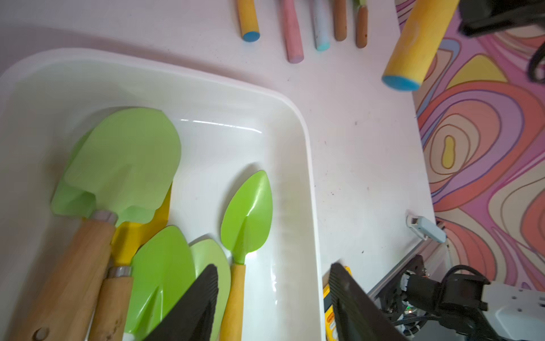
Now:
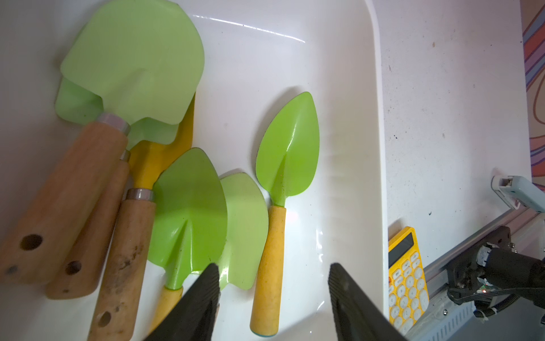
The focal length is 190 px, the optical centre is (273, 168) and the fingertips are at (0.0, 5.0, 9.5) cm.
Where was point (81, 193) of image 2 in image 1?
[79, 285]
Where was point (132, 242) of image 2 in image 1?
[114, 317]
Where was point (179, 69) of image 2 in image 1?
[161, 164]
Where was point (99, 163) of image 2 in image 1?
[94, 256]
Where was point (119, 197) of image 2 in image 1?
[102, 276]
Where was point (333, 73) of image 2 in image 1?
[282, 155]
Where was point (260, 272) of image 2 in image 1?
[223, 326]
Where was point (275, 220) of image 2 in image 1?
[236, 277]
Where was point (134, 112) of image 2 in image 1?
[122, 203]
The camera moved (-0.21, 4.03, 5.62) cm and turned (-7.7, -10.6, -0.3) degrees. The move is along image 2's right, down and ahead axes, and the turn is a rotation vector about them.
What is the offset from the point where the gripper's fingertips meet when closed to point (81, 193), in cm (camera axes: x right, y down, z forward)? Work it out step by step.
Match in image 1: (79, 285)
Lens distortion: small
With the camera's turn undone = (79, 285) rotated by (7.7, 10.6, 0.3) degrees = (148, 238)
Disparity in x = 148 − 81 = 67 px
Pixels from centre = 148 − 273 = -125 px
Depth = (focal length × move right − pixels from centre × move ahead) / disparity = (190 × (-0.21) − (-125) × 5.62) / 67 = (-39.9 − (-702.5)) / 67 = 662.6 / 67 = 9.9 cm
Right of the camera = (x − centre x) × depth / focal length = (81 − 273) × 9.9 / 190 = -10.0 cm
Down from the camera = (y − centre y) × depth / focal length = (193 − 168) × 9.9 / 190 = 1.3 cm
From the fingertips = (right, down, depth) − fingertips = (-10.0, 1.3, 9.9) − (0.0, 5.0, 9.5) = (-10.0, -3.7, 0.4) cm
Between the fingers? no
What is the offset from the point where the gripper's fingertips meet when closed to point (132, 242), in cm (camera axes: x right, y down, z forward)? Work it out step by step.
Match in image 1: (114, 317)
Lens distortion: small
With the camera's turn undone = (114, 317) rotated by (7.7, 10.6, 0.3) degrees = (175, 265)
Disparity in x = 175 − 132 = 43 px
Pixels from centre = 175 − 273 = -98 px
Depth = (focal length × move right − pixels from centre × move ahead) / disparity = (190 × (-0.21) − (-98) × 5.62) / 43 = (-39.9 − (-550.76)) / 43 = 510.86 / 43 = 11.9 cm
Right of the camera ≈ -8.8 cm
Down from the camera ≈ 4.4 cm
From the fingertips = (right, down, depth) − fingertips = (-8.8, 4.4, 11.9) − (0.0, 5.0, 9.5) = (-8.8, -0.6, 2.4) cm
Between the fingers? no
